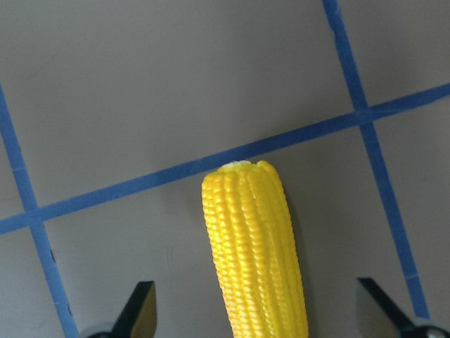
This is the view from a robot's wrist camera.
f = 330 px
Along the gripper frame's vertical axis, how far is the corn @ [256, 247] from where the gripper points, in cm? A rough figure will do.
1 up
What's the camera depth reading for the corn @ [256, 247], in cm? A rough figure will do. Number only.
19
